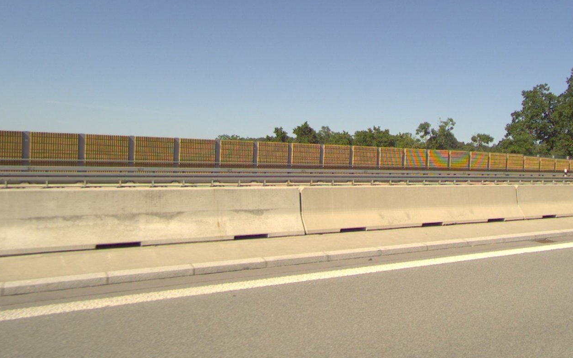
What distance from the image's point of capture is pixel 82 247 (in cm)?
625

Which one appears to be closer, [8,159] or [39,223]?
[39,223]

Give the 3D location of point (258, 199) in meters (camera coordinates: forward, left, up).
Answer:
(7.65, 0.46, -0.33)

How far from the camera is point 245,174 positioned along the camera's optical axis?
71.8 feet

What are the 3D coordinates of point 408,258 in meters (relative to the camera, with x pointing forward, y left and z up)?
(6.75, -1.85, -1.15)

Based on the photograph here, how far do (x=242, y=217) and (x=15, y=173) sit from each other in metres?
13.9

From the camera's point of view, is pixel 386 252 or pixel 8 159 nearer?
pixel 386 252

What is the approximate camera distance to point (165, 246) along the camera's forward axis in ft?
21.3

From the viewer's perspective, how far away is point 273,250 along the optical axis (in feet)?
21.6

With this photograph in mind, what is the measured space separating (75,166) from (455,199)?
1512 cm

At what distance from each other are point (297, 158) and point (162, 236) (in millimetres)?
18172

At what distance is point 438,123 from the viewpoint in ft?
161

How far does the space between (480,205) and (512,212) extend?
102 centimetres

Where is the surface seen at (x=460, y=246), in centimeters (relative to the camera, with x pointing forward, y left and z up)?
(760, -297, -112)

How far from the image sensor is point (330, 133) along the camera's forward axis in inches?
2293

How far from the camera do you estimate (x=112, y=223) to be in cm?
658

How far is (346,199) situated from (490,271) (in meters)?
3.14

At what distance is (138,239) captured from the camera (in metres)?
6.62

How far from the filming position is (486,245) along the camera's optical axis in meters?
7.84

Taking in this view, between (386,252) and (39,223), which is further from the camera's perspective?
(386,252)

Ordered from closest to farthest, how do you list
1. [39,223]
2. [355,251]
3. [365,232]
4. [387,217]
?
1. [39,223]
2. [355,251]
3. [365,232]
4. [387,217]

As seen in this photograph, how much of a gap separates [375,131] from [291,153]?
31.4 m

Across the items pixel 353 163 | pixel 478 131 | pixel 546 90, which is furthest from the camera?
pixel 546 90
